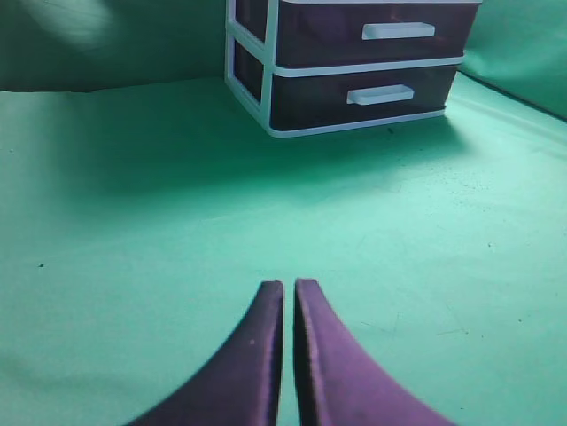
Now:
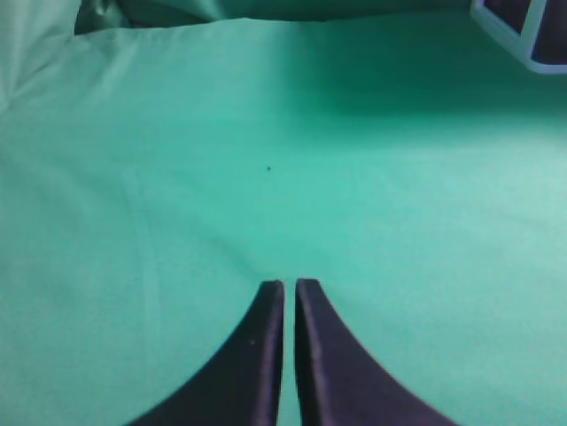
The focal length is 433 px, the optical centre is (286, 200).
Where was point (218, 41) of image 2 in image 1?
out of view
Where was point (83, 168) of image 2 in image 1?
out of view
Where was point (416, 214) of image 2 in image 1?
[186, 285]
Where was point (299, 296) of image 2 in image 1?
on the gripper
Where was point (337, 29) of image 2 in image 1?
[105, 99]
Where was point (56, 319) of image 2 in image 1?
out of view
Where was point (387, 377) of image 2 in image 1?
on the gripper
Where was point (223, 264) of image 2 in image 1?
[1, 380]
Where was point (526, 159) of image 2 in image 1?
[268, 218]
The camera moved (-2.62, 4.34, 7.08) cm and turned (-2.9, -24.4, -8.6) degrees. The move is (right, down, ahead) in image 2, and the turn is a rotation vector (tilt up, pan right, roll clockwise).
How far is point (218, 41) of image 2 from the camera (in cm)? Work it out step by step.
In image 1: out of view, so can't triangulate
Depth ≈ 62.0 cm
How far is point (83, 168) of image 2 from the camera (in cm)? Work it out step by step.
In image 1: out of view, so can't triangulate
Depth ≈ 38.3 cm
